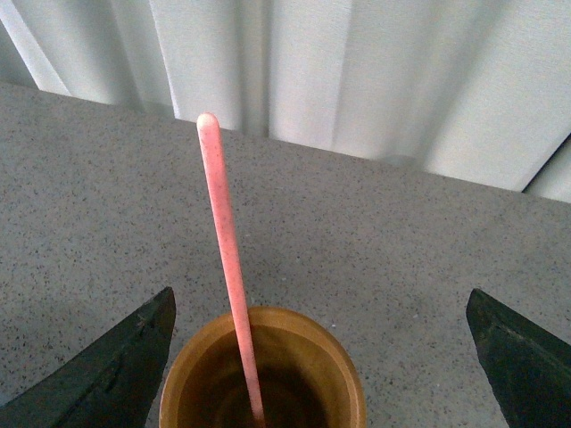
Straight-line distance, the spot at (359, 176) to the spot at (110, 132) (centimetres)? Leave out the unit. 29.6
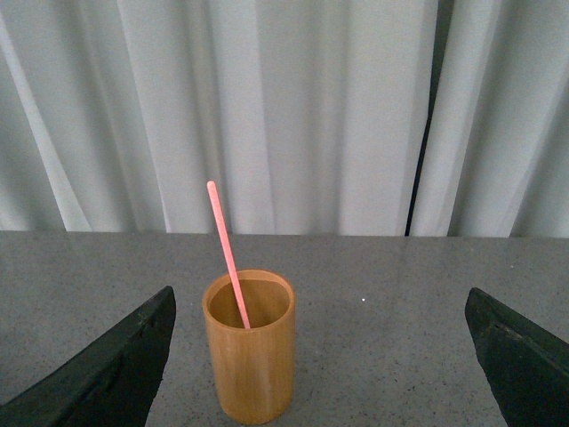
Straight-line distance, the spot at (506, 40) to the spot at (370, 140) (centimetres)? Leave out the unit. 22.9
